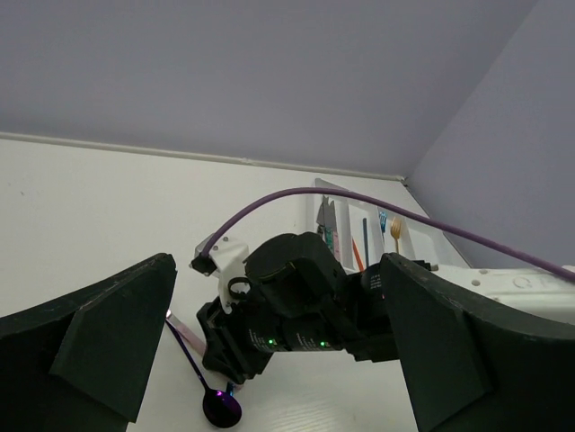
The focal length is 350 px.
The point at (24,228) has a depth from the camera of forty-nine centimetres.
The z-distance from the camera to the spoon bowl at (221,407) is forty-one centimetres.
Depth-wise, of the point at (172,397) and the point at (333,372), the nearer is the point at (172,397).
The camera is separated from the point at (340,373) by fifty-one centimetres.
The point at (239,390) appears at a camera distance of forty-four centimetres.
